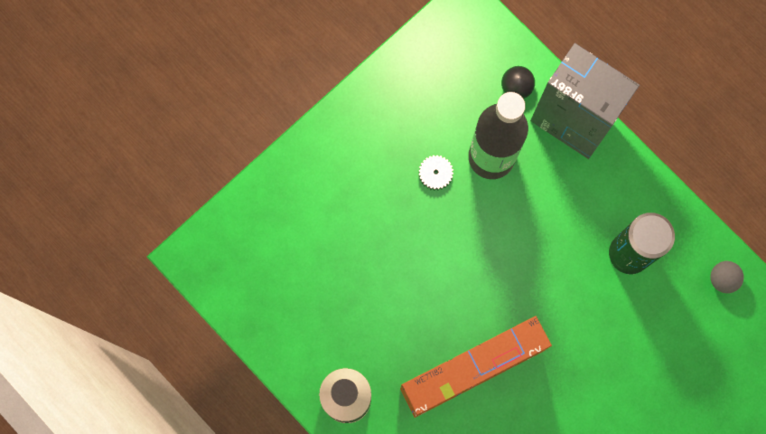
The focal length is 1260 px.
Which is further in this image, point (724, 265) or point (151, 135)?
point (151, 135)

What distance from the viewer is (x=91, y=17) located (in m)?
2.26

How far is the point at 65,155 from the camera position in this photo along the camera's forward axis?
221.4 centimetres

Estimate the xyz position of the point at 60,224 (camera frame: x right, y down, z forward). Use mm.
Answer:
(-560, 13, 2190)

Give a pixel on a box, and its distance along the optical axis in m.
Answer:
(475,366), 1.454 m

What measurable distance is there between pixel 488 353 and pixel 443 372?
5.7 cm

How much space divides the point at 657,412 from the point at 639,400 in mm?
26

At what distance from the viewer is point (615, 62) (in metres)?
2.25

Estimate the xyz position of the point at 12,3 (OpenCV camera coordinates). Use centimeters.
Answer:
(-66.8, -38.5, 226.8)

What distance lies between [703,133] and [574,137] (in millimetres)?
752

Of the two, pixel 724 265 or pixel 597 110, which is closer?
pixel 597 110

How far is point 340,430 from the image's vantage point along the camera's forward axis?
1.53 m

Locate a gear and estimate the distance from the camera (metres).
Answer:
(433, 178), 1.576 metres

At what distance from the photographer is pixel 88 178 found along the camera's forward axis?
220.7 centimetres

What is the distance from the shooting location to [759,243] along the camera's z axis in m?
2.19

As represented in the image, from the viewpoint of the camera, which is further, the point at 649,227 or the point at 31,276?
the point at 31,276

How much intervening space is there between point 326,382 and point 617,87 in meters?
0.47

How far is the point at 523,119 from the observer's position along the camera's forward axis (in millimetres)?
1440

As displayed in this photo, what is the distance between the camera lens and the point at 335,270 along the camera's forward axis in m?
1.57
